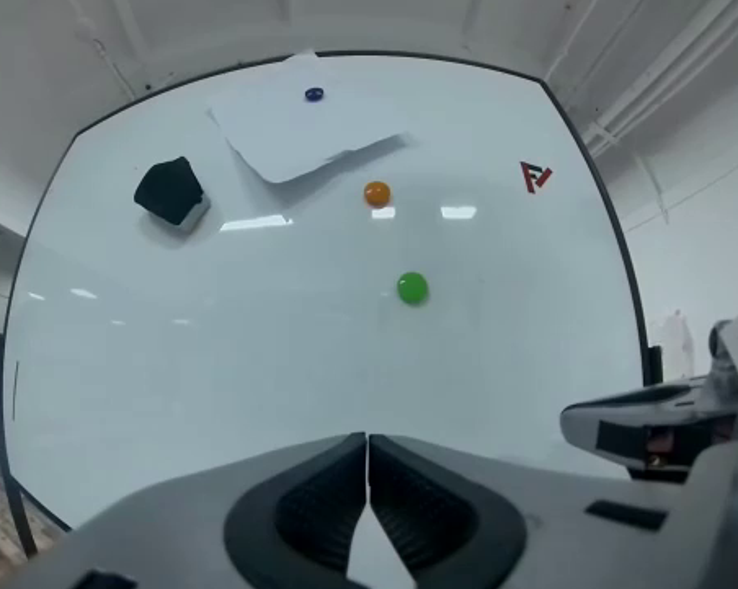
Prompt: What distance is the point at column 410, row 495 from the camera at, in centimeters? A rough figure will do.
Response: Looks like 7 cm.

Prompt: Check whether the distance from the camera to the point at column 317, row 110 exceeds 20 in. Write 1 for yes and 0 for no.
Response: 0

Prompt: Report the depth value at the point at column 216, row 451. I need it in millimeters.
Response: Depth: 203 mm.

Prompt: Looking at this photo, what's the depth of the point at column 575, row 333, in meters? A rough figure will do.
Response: Close to 0.24 m.

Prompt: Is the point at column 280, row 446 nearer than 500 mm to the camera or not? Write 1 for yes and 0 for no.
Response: 1

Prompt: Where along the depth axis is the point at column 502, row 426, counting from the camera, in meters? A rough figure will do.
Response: Roughly 0.21 m.

